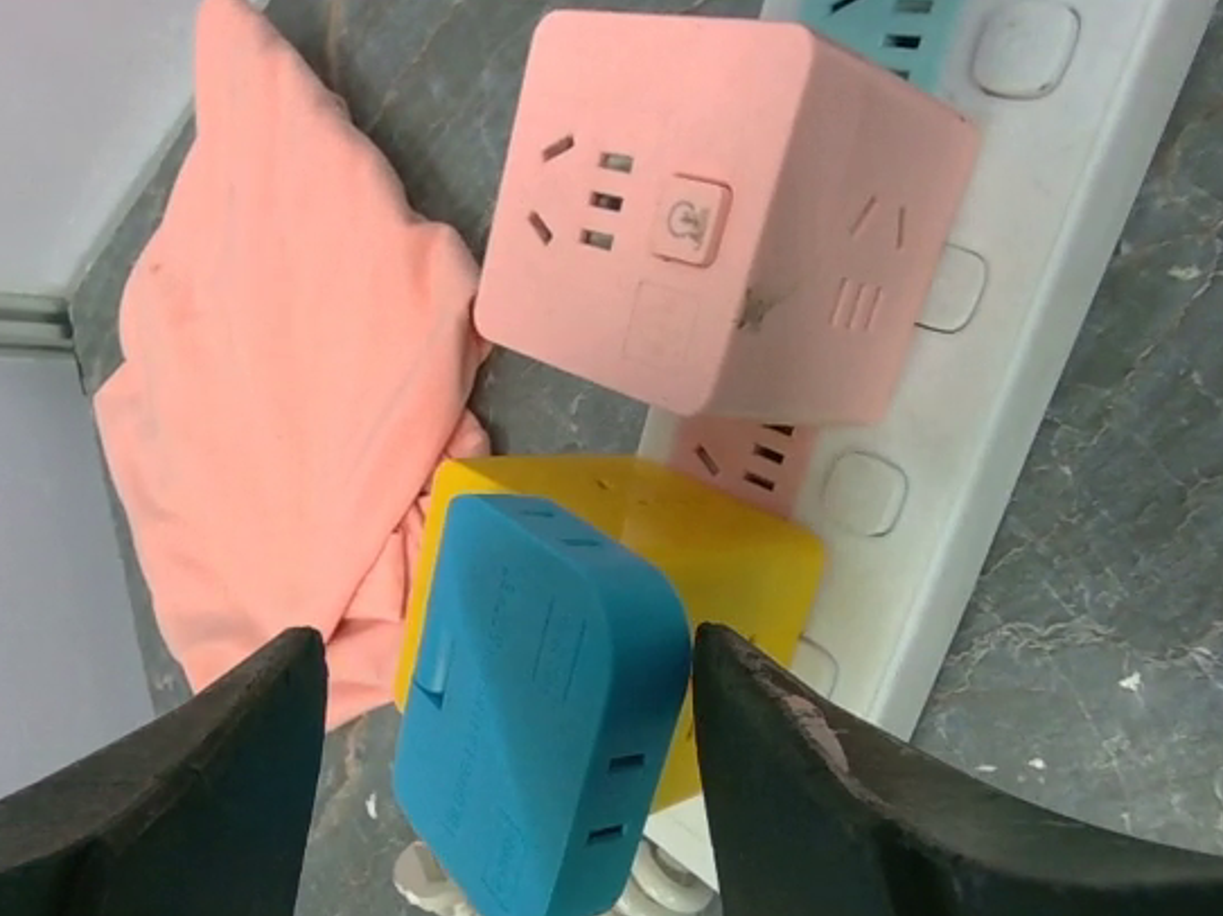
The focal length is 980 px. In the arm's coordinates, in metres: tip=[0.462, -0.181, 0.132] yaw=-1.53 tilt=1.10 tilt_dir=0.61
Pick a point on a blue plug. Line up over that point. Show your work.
Blue plug: at (553, 650)
Going straight down, the gripper lands at: (520, 648)
Error right in the image ~ 0.008 m
Error up in the image ~ 0.001 m
Image right, in the arm's axes = (cos(yaw), sin(yaw)) = (cos(-1.53), sin(-1.53)) = (0.041, -0.999)
Image up, in the arm's axes = (-sin(yaw), cos(yaw)) = (0.999, 0.041)
Move = error right * image right + error up * image up = 0.008 * (0.041, -0.999) + 0.001 * (0.999, 0.041) = (0.001, -0.008) m
New position = tip + move = (0.462, -0.181) + (0.001, -0.008) = (0.463, -0.189) m
Distance to move = sqrt(0.001**2 + (-0.008)**2) = 0.008 m
Lined up before moving (within 0.02 m)? 0.008 < 0.02, so yes
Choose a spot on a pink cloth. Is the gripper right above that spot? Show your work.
Pink cloth: at (287, 418)
Going straight down, the gripper lands at: (520, 648)
Error right in the image ~ -0.215 m
Error up in the image ~ 0.053 m
Image right, in the arm's axes = (cos(yaw), sin(yaw)) = (cos(-1.53), sin(-1.53)) = (0.041, -0.999)
Image up, in the arm's axes = (-sin(yaw), cos(yaw)) = (0.999, 0.041)
Move = error right * image right + error up * image up = -0.215 * (0.041, -0.999) + 0.053 * (0.999, 0.041) = (0.044, 0.217) m
New position = tip + move = (0.462, -0.181) + (0.044, 0.217) = (0.506, 0.036) m
Distance to move = sqrt(0.044**2 + 0.217**2) = 0.221 m
Lined up (within 0.02 m)? 0.221 >= 0.02, so no
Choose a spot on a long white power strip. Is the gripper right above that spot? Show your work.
Long white power strip: at (1070, 53)
Going straight down, the gripper lands at: (520, 648)
Error right in the image ~ 0.054 m
Error up in the image ~ 0.098 m
Image right, in the arm's axes = (cos(yaw), sin(yaw)) = (cos(-1.53), sin(-1.53)) = (0.041, -0.999)
Image up, in the arm's axes = (-sin(yaw), cos(yaw)) = (0.999, 0.041)
Move = error right * image right + error up * image up = 0.054 * (0.041, -0.999) + 0.098 * (0.999, 0.041) = (0.100, -0.050) m
New position = tip + move = (0.462, -0.181) + (0.100, -0.050) = (0.562, -0.231) m
Distance to move = sqrt(0.100**2 + (-0.050)**2) = 0.112 m
Lined up (within 0.02 m)? 0.112 >= 0.02, so no
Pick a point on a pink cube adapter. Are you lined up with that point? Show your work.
Pink cube adapter: at (738, 170)
Going straight down, the gripper lands at: (520, 648)
Error right in the image ~ 0.026 m
Error up in the image ~ 0.071 m
Image right, in the arm's axes = (cos(yaw), sin(yaw)) = (cos(-1.53), sin(-1.53)) = (0.041, -0.999)
Image up, in the arm's axes = (-sin(yaw), cos(yaw)) = (0.999, 0.041)
Move = error right * image right + error up * image up = 0.026 * (0.041, -0.999) + 0.071 * (0.999, 0.041) = (0.072, -0.023) m
New position = tip + move = (0.462, -0.181) + (0.072, -0.023) = (0.534, -0.204) m
Distance to move = sqrt(0.072**2 + (-0.023)**2) = 0.076 m
Lined up (within 0.02 m)? 0.076 >= 0.02, so no
